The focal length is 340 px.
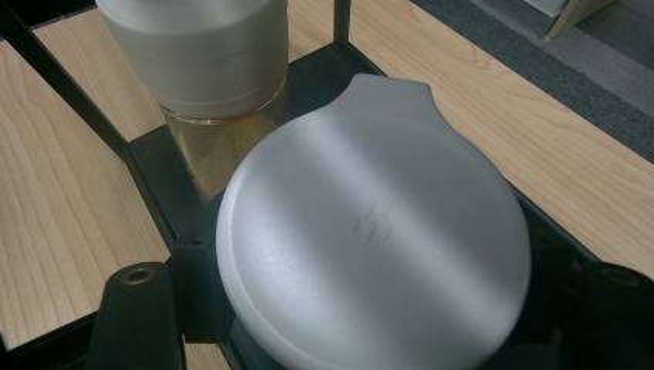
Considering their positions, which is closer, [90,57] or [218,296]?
[218,296]

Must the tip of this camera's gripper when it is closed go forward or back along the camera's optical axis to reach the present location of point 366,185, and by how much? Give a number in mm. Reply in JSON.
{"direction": "back", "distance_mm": 32}

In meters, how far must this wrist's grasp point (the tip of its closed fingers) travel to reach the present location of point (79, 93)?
0.210

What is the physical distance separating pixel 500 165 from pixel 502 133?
0.036m

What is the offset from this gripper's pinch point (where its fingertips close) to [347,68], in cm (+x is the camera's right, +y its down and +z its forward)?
(1.2, -12.2, 21.8)

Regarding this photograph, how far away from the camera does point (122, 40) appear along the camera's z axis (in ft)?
0.377

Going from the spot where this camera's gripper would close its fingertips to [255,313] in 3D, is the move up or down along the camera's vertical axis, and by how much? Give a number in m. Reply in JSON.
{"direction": "down", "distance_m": 0.020}

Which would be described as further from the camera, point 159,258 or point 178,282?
point 159,258

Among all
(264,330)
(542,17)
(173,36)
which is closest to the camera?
(264,330)

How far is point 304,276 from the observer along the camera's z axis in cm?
7.1

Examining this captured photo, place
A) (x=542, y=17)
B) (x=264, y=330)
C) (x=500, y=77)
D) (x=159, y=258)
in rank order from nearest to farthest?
(x=264, y=330) < (x=159, y=258) < (x=500, y=77) < (x=542, y=17)

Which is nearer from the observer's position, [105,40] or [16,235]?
[16,235]

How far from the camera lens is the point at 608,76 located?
126.4 centimetres

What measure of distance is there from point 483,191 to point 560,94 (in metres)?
1.452

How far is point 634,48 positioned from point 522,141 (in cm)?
157.1

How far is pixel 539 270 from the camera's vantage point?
0.249 ft

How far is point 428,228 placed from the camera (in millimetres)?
76

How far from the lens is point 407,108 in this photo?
3.63 inches

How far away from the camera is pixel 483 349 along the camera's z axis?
0.066 metres

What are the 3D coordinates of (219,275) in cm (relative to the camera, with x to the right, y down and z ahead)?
(-2.4, 2.0, 7.4)

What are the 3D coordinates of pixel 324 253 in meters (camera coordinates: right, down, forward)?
(0.000, 0.015, 0.073)

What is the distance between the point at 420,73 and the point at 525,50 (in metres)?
1.314

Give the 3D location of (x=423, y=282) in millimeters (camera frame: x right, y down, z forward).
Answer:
(21, 21, 71)

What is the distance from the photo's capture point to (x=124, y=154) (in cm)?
27.3

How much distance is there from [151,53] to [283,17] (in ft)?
0.158

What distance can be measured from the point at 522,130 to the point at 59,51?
1.601ft

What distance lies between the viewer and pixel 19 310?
0.753 feet
